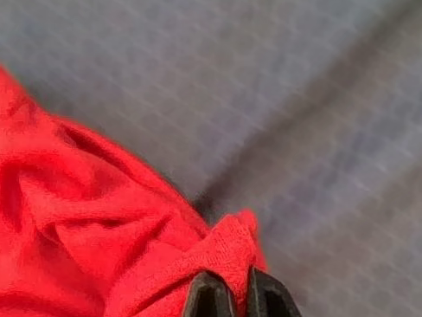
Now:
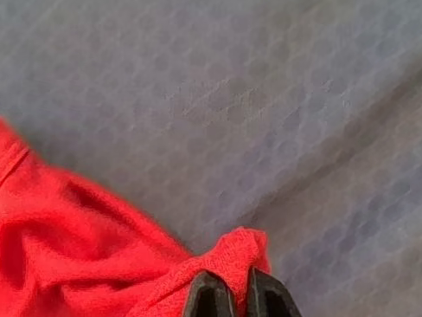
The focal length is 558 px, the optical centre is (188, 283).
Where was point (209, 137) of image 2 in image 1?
[199, 82]
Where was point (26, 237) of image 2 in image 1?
[23, 180]
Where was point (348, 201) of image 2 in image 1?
[331, 139]
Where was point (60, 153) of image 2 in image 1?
[56, 102]
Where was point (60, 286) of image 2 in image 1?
[56, 225]
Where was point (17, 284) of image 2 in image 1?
[16, 226]
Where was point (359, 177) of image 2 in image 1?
[341, 116]
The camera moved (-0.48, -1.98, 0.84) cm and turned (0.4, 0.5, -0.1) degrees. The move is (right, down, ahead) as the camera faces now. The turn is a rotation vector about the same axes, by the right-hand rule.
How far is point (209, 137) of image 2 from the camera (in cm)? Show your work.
Same point in image 1: (199, 82)
Lens distortion: small
Corrected for the turn = (199, 82) rotated by (-0.4, -0.5, 0.1) degrees = (194, 86)
Disparity in y = 86 - 137 = -51 px
Pixels from centre = 86 - 283 = -197 px
Depth = (focal length * move down - pixels from centre * move ahead) / disparity = (558 * (-1.98) - (-197) * 0.84) / (-51) = (-1104.84 - (-165.48)) / (-51) = -939.36 / (-51) = 18.4 cm
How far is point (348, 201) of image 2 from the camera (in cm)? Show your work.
Same point in image 1: (331, 139)
Lens distortion: small
Corrected for the turn = (331, 139) rotated by (-0.4, -0.5, 0.1) degrees = (326, 144)
Disparity in y = 144 - 201 = -57 px
Pixels from centre = 144 - 283 = -139 px
Depth = (focal length * move down - pixels from centre * move ahead) / disparity = (558 * (-1.98) - (-139) * 0.84) / (-57) = (-1104.84 - (-116.76)) / (-57) = -988.08 / (-57) = 17.3 cm
